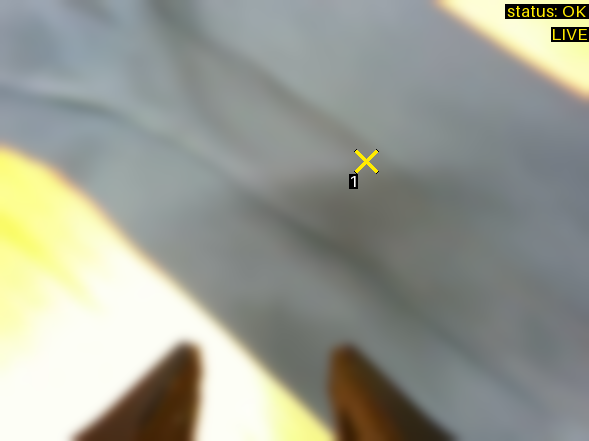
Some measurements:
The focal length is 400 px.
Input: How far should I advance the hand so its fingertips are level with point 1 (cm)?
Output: 10.6 cm.
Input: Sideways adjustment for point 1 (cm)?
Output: 4.6 cm right.
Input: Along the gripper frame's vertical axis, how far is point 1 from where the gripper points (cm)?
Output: 1.9 cm up.
